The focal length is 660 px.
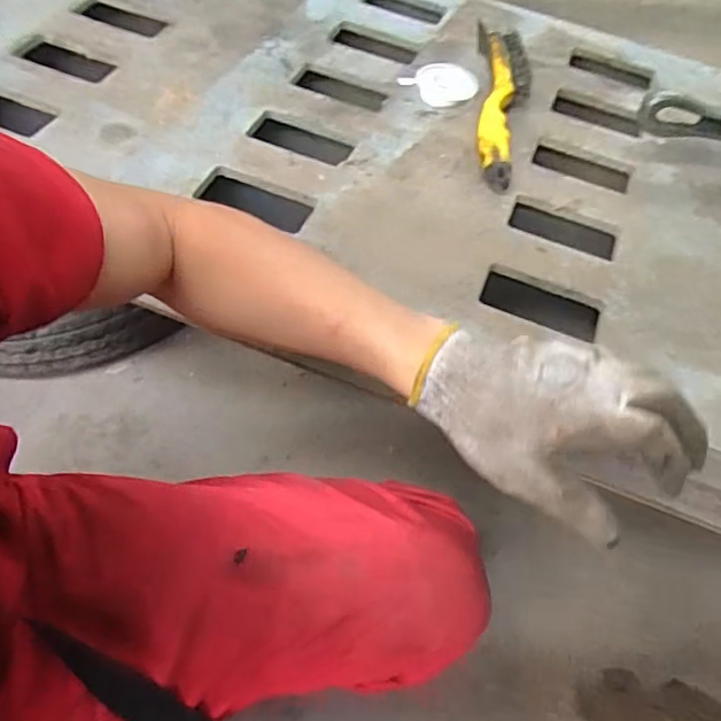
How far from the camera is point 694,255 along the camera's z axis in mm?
651

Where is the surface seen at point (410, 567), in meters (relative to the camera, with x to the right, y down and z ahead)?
(0.042, 0.172, 0.549)

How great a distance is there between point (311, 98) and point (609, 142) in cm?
33.8

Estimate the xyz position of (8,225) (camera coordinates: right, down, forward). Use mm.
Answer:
(-157, -60, 295)

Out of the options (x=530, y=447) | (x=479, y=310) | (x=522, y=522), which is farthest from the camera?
(x=522, y=522)

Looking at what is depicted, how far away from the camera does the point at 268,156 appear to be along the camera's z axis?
26.51 inches

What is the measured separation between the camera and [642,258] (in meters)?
0.639

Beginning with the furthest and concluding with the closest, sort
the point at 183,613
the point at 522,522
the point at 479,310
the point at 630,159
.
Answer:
1. the point at 522,522
2. the point at 630,159
3. the point at 479,310
4. the point at 183,613

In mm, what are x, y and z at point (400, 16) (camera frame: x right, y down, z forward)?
(52, -456, 874)

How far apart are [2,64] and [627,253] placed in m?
0.688

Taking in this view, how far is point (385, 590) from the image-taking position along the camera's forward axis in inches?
21.23

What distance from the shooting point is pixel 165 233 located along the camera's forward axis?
17.14 inches

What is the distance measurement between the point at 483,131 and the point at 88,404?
695mm

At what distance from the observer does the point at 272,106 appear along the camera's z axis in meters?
0.722

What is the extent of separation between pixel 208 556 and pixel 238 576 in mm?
29

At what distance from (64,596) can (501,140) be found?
58.8cm

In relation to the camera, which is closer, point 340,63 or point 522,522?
point 340,63

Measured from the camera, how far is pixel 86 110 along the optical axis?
0.684m

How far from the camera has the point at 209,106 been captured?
0.710 m

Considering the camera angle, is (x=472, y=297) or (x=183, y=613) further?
(x=472, y=297)

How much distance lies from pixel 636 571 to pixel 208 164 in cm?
71.9

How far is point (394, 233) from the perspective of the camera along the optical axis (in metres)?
0.622

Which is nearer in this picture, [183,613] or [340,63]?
[183,613]
